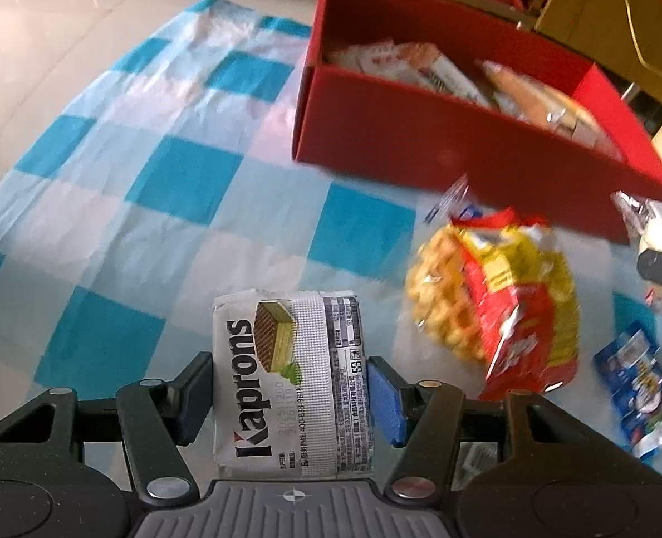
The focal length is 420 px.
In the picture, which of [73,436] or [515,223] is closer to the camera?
[73,436]

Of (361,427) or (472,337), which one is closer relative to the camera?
(361,427)

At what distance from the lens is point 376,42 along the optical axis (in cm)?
33.1

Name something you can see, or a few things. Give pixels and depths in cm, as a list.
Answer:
- blue sachet [640, 389]: 20.6 cm
- blue-and-white checked cloth [161, 205]: 21.6 cm
- yellow-and-red waffle bag [506, 305]: 17.0 cm
- red box [406, 132]: 21.5 cm

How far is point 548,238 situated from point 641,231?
70mm

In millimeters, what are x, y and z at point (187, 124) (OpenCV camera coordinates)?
(-91, -94, 247)

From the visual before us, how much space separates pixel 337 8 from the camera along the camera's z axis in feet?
1.009

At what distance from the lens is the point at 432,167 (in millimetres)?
237

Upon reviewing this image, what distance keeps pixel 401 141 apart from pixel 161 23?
30.13 inches

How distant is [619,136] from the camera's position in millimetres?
288

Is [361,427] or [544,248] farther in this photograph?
[544,248]

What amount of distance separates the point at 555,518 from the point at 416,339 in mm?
161

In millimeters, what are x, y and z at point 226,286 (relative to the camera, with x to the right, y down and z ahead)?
(-52, 9, 203)

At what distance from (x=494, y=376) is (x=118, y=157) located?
0.238m

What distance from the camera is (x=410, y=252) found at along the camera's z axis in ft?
0.764

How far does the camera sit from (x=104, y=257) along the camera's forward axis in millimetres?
196

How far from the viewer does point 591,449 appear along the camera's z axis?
66 millimetres

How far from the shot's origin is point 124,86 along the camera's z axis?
0.841ft
